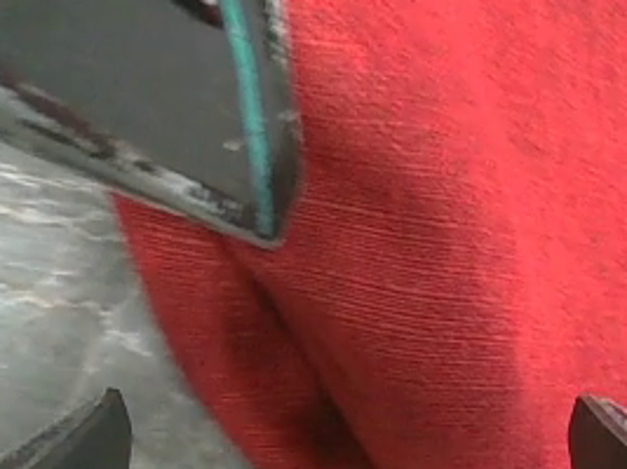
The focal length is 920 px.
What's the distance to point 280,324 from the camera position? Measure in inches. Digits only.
6.5
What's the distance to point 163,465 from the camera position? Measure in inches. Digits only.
6.4
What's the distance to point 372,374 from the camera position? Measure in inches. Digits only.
6.4
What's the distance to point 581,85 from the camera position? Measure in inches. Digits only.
8.3
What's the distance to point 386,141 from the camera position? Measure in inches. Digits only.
6.3
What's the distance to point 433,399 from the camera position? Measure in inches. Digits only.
6.4
